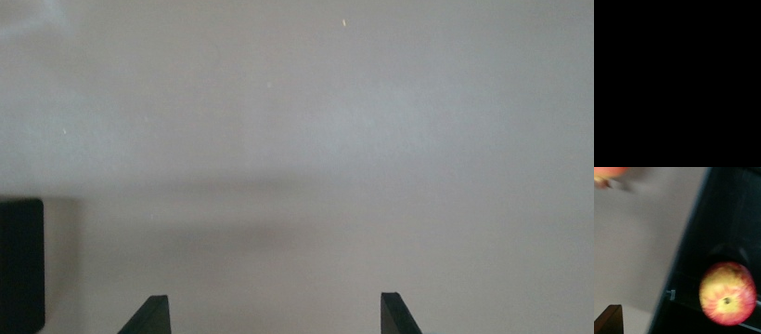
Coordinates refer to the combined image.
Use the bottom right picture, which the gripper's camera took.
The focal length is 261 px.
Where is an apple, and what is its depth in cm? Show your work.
Location: (727, 293)
Opposite edges: (727, 261), (727, 326)
Apparent size = 326 - 261 = 65 px
True size: about 7.8 cm
Depth = focal length * true size / apparent size = 261 * 7.8 / 65 = 31.3 cm
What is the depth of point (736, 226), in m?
0.344
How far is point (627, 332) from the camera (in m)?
0.406
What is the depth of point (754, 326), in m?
0.389
